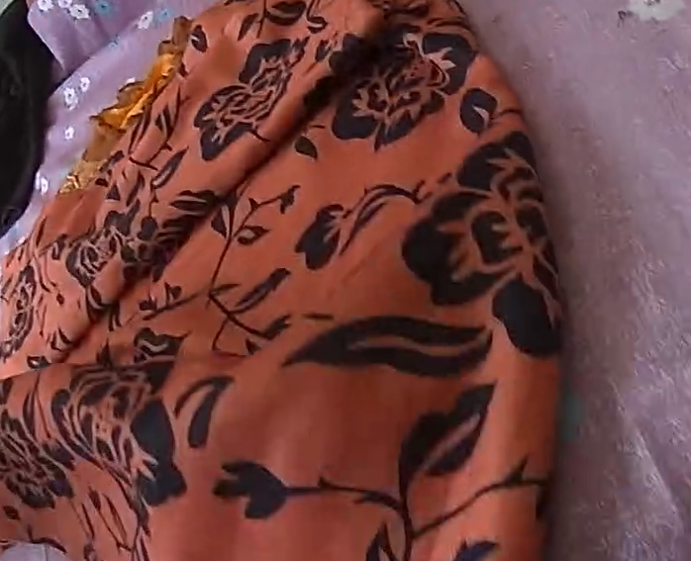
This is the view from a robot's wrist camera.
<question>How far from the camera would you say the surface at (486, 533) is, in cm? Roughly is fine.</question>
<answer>Approx. 12 centimeters</answer>
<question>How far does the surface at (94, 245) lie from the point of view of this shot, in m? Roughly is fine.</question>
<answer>Approx. 0.34 meters</answer>
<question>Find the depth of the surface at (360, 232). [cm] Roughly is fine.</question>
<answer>Approx. 21 centimeters</answer>
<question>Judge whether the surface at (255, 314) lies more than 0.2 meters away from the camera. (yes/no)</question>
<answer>Yes</answer>
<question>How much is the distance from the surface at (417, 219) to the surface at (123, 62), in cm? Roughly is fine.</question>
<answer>Approx. 53 centimeters</answer>
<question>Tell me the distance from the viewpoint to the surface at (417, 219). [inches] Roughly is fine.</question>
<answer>Approx. 7 inches</answer>
